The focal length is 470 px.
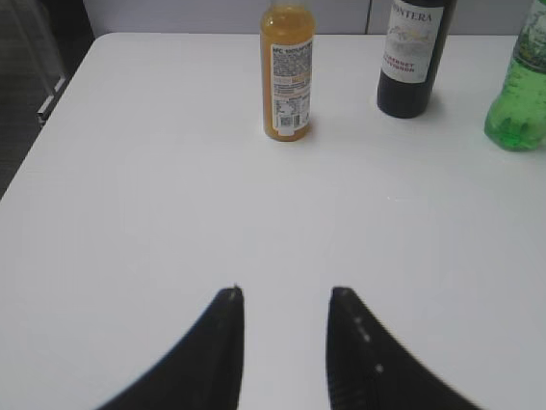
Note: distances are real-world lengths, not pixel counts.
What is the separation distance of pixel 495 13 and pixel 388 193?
0.351 meters

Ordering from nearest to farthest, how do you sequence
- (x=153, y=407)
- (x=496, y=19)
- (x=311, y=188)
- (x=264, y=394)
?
(x=153, y=407), (x=264, y=394), (x=311, y=188), (x=496, y=19)

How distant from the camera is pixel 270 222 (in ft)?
1.417

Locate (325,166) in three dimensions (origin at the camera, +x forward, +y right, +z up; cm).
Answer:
(48.1, 5.3, 3.9)

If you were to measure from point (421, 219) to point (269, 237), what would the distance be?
0.140 metres

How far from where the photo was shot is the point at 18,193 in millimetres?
464

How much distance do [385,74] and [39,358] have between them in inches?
16.42

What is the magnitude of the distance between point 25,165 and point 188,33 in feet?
0.985

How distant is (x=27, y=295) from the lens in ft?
1.269

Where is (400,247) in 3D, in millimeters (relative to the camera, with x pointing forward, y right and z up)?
(409, 110, -37)

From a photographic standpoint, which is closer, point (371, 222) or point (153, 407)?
point (153, 407)

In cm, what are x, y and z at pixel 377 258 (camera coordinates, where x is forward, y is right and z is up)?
(40.2, 8.8, -4.5)

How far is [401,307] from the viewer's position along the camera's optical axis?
0.370m

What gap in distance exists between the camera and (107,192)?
1.520 ft

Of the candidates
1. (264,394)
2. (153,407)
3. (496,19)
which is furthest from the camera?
(496,19)

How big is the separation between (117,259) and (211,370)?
35.1 cm

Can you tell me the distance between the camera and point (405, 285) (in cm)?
38.3

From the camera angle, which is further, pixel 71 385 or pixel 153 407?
pixel 71 385

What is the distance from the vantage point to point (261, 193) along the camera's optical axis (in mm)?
456

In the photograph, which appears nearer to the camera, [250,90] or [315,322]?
[315,322]

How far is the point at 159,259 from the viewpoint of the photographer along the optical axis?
0.408m

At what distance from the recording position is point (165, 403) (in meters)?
0.071

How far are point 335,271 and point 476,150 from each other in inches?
8.58
